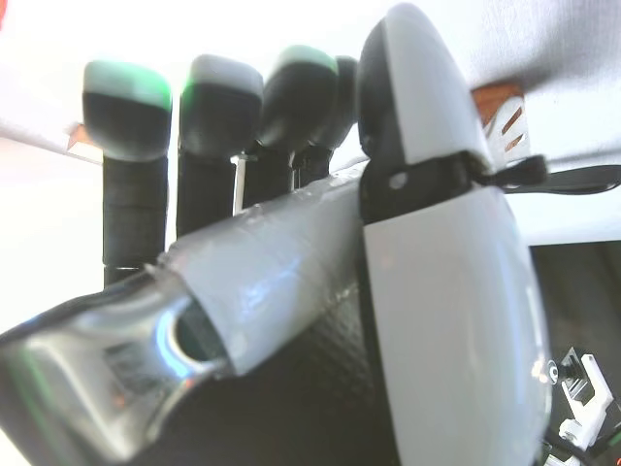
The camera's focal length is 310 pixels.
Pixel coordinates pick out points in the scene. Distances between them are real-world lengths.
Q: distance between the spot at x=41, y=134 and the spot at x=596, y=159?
0.440 m.
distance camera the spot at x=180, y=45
0.150 m.
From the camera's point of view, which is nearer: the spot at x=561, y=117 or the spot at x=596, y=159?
The spot at x=561, y=117.
